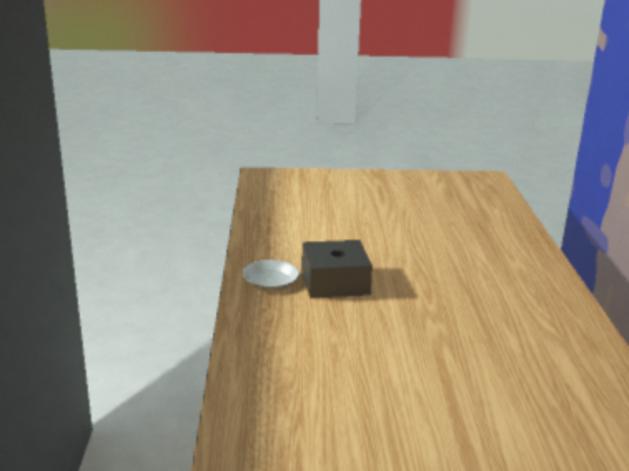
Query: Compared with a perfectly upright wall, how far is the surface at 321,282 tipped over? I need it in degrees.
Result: 0
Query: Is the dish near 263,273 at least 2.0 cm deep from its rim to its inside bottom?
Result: no
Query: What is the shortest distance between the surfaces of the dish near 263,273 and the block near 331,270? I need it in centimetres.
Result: 0.9
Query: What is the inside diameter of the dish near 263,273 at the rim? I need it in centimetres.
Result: 7.7
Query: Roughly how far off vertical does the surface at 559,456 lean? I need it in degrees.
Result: 90
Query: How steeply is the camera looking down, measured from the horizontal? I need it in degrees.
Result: 25
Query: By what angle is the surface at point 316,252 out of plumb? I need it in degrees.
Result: 89
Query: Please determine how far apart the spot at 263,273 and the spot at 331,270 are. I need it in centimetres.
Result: 12.1
